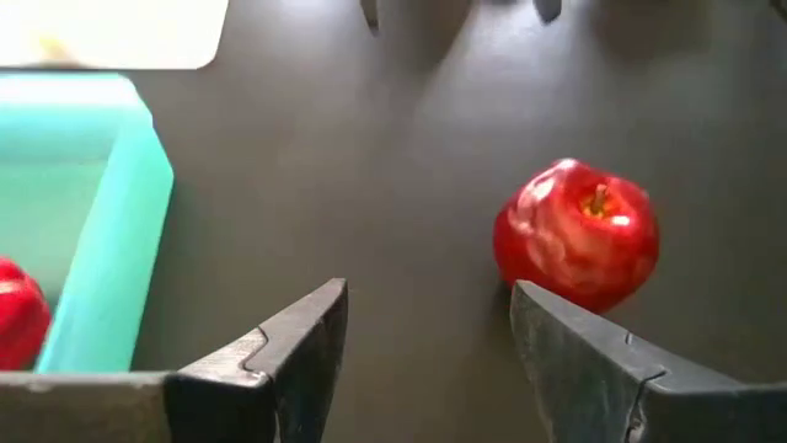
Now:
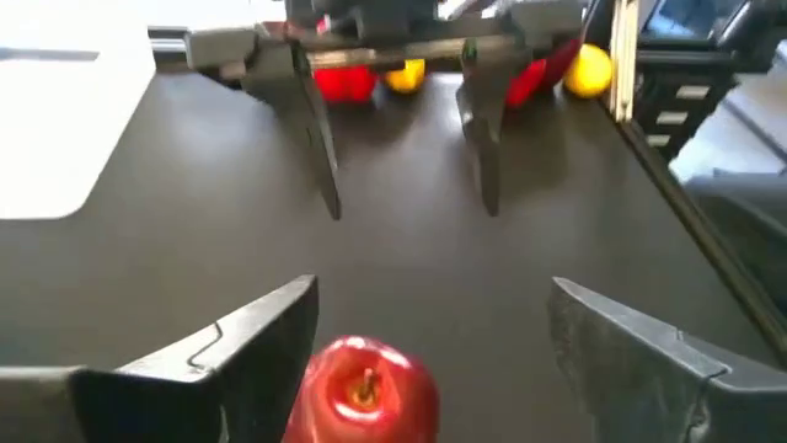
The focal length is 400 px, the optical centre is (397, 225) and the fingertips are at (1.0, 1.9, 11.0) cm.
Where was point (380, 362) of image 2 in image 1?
[606, 182]
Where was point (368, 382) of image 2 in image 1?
[600, 197]
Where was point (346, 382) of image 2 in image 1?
[576, 196]
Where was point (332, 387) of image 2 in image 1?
[564, 199]
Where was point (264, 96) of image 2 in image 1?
out of view
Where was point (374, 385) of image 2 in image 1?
[604, 203]
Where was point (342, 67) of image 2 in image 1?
out of view
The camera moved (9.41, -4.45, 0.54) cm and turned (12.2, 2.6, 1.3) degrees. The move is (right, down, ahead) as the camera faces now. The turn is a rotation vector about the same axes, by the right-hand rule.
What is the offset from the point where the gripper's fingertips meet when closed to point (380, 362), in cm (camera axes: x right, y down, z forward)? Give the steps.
Same point in image 1: (606, 182)
Lens distortion: small
Without the rotation = (606, 182) rotated by (-12.2, -2.6, -1.3) degrees = (583, 263)
Shift in x = 583 - 380 = 203 px
Pixels from centre = 583 - 397 = 186 px
Depth = (focal length * move right - pixels from centre * move ahead) / shift = (400 * 9.41 - 186 * 0.54) / 203 = (3764 - 100.44) / 203 = 3663.56 / 203 = 18.0 cm
Right of the camera = (x - centre x) * depth / focal length = (380 - 397) * 18.0 / 400 = -0.8 cm
Down from the camera = (y - centre y) * depth / focal length = (362 - 225) * 18.0 / 400 = 6.2 cm
Offset = (right, down, depth) - fingertips = (-0.8, 6.2, 18.0) - (1.0, 1.9, 11.0) = (-1.8, 4.3, 7.0) cm
Between the fingers? no
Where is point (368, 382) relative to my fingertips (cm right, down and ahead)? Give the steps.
Same point in image 1: (600, 197)
Lens distortion: small
Without the rotation = (600, 197) rotated by (-12.2, -2.6, -1.3) degrees = (579, 278)
Shift in x = 579 - 368 = 211 px
Pixels from centre = 579 - 397 = 182 px
Depth = (focal length * move right - pixels from centre * move ahead) / shift = (400 * 9.41 - 182 * 0.54) / 211 = (3764 - 98.28) / 211 = 3665.72 / 211 = 17.4 cm
Right of the camera = (x - centre x) * depth / focal length = (368 - 397) * 17.4 / 400 = -1.3 cm
Down from the camera = (y - centre y) * depth / focal length = (382 - 225) * 17.4 / 400 = 6.8 cm
Offset = (right, down, depth) - fingertips = (-1.3, 6.8, 17.4) - (1.0, 1.9, 11.0) = (-2.3, 4.9, 6.4) cm
Between the fingers? no
